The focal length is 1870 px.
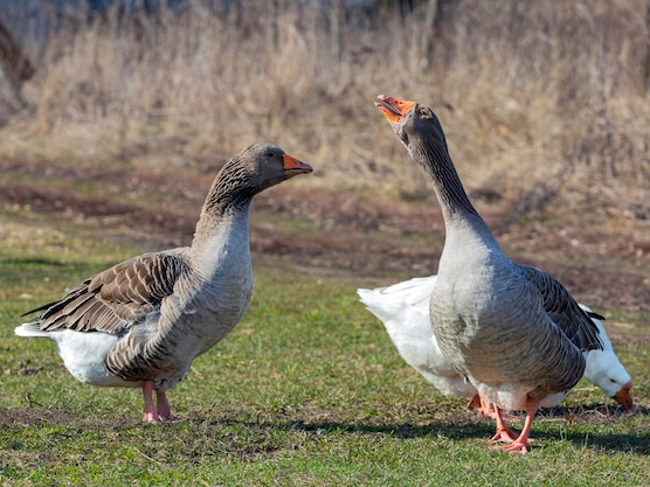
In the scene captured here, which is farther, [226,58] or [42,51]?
[42,51]

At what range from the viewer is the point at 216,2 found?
43.9m

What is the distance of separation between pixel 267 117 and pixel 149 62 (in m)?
5.08

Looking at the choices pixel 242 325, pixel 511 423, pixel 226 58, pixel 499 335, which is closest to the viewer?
pixel 499 335

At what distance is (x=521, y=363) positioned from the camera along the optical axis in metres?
9.33

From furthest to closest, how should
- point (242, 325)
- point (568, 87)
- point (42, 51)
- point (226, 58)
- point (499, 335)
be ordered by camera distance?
1. point (42, 51)
2. point (226, 58)
3. point (568, 87)
4. point (242, 325)
5. point (499, 335)

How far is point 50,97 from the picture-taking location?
1643 inches

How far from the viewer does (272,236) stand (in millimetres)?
26739

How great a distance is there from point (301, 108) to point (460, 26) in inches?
147

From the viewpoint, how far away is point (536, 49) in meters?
31.8

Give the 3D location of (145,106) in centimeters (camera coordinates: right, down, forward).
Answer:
(-386, -294, 4027)

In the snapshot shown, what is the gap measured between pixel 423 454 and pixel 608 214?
17858 mm

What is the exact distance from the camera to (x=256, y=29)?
40978 millimetres

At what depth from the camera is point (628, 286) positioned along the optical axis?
68.7 ft

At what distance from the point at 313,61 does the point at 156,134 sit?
409cm

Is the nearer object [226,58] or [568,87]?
[568,87]

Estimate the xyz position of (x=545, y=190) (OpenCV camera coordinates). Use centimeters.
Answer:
(331, -79, 2809)

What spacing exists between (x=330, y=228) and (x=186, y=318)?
731 inches

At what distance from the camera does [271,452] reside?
9713mm

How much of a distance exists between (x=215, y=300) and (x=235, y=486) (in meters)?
1.49

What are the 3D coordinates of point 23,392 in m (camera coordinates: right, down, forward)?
(-1.91, 0.95, 11.88)

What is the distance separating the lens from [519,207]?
28.0m

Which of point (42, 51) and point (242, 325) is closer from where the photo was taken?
point (242, 325)
